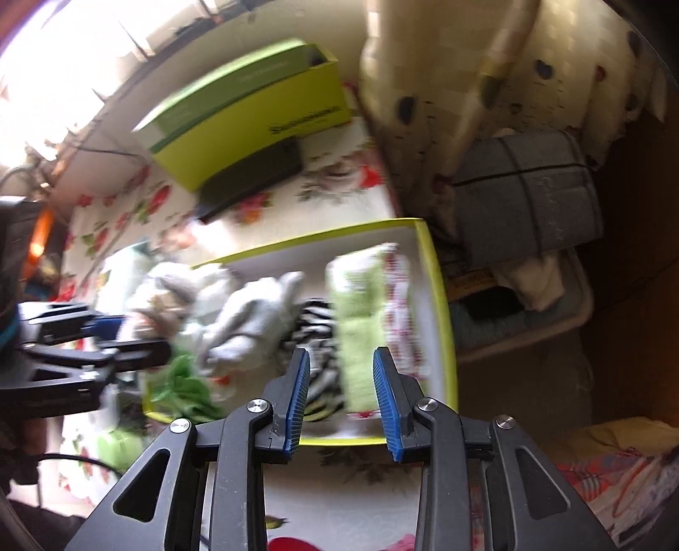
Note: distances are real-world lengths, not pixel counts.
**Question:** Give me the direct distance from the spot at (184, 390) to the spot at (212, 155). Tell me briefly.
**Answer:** Best guess: 30.2 cm.

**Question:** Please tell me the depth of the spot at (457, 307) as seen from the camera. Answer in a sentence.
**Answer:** The spot at (457, 307) sits about 48.3 cm away.

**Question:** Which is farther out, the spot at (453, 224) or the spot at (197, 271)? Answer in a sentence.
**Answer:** The farther one is the spot at (453, 224).

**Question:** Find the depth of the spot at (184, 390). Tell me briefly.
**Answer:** Depth: 18.0 cm.

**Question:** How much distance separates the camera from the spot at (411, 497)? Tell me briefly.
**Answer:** 14.8 cm.

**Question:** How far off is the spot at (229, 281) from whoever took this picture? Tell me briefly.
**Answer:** 22.7 cm.

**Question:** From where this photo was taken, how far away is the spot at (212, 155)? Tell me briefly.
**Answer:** Maybe 30.1 cm.

